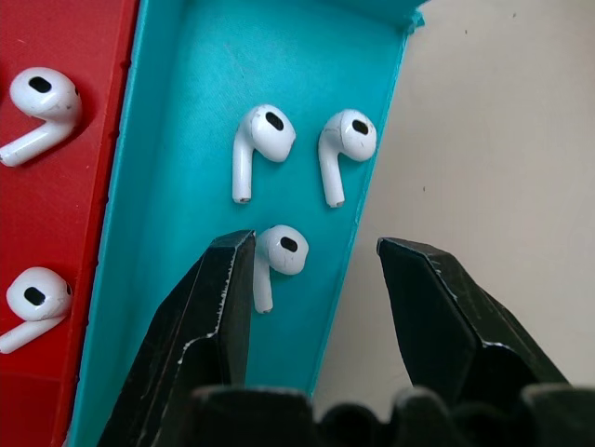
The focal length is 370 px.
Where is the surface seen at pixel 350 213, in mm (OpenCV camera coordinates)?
(20, -3, 127)

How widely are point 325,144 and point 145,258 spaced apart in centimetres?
6.8

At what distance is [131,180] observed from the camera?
9.5 centimetres

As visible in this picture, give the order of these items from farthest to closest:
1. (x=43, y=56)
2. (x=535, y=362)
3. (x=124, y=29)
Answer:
(x=43, y=56), (x=124, y=29), (x=535, y=362)

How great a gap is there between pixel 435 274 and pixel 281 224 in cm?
5.9

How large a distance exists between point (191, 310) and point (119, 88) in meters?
0.053

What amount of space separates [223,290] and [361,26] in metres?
0.096

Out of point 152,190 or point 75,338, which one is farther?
point 152,190

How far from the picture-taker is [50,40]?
0.357 ft

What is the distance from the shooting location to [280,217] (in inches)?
4.88

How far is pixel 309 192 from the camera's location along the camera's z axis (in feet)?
0.407

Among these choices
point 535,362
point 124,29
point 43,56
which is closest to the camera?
point 535,362

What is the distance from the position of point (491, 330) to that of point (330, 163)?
0.072 metres

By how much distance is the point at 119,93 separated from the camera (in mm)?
83

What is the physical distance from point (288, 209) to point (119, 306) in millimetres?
59

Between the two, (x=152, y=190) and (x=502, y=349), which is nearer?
(x=502, y=349)

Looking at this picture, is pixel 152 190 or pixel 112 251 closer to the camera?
pixel 112 251

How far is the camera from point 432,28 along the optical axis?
0.124m

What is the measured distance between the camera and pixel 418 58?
0.124 metres

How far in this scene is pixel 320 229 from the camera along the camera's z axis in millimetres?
126

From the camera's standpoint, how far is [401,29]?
120 mm

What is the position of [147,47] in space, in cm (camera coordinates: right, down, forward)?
(-3.4, -4.1, 8.4)

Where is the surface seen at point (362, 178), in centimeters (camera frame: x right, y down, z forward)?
(2.4, -1.5, 12.5)
